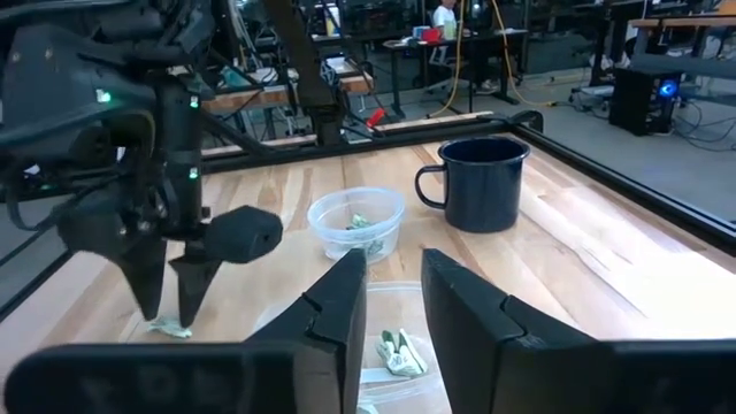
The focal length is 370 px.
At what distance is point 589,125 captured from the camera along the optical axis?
3.185 m

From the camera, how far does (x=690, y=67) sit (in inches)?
104.53

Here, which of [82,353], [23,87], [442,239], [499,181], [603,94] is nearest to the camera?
[82,353]

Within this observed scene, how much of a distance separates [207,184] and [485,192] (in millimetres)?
512

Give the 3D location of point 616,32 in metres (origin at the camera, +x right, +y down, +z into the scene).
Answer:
(2.339, -1.627, 3.454)

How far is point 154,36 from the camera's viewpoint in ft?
0.871

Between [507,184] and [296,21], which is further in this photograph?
[296,21]

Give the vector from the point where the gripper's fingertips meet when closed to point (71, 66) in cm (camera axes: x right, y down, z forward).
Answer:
(-18.3, -10.1, 10.7)

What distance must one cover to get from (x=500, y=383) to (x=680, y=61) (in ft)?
12.316

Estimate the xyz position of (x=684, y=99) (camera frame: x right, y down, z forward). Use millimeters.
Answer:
(2510, -849, 2917)

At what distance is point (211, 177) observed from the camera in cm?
72.4

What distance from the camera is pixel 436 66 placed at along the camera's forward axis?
375.8 cm

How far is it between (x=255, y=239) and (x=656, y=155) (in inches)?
118.38

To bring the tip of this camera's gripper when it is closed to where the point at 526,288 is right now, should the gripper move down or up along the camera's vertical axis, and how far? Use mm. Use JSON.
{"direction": "down", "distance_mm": 56}

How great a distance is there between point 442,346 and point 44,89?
259 mm

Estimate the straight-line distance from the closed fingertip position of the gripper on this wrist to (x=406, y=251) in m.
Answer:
0.318

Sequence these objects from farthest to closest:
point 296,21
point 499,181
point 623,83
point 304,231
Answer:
point 623,83, point 296,21, point 304,231, point 499,181

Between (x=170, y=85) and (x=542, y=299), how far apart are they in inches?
14.02

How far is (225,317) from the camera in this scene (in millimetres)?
354

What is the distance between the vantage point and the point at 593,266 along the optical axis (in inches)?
14.26

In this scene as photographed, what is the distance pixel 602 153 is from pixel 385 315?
285.4 cm

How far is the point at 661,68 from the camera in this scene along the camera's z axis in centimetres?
274.5

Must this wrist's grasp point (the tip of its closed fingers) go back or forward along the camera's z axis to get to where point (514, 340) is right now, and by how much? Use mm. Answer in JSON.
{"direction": "back", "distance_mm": 50}

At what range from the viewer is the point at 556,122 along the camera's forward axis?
334.5cm

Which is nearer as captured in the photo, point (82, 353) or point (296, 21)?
point (82, 353)

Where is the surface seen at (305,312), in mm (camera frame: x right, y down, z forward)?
(-11, 19, 69)

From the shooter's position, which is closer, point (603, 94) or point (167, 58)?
point (167, 58)
